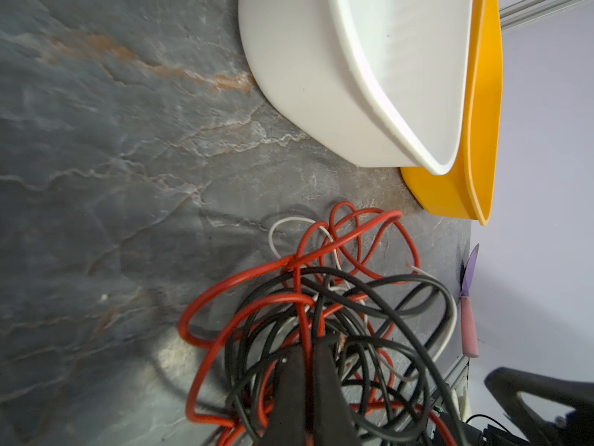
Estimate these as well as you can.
Q: From the camera, how far is point column 133, row 18 (centimeters)? No need to be exact. Reply in plain English.
A: Its depth is about 9 cm.
Q: From the camera, how far is point column 578, row 322 (centimeters)? No need to be exact. Reply in plain English.
A: Its depth is about 47 cm.
Q: From the camera, how far is point column 13, row 377 (centimeters)? No need to be exact. Reply in plain English.
A: Its depth is about 8 cm.
Q: From the camera, how far is point column 463, row 233 (centimeters)? No need to be exact. Reply in plain English.
A: Its depth is about 49 cm.
Q: From the camera, how far is point column 464, row 234 (centimeters)? No need to be exact. Reply in plain English.
A: Its depth is about 50 cm.
Q: From the camera, how far is point column 63, row 389 (centimeters)? No need to be exact. Reply in plain English.
A: Its depth is about 8 cm.
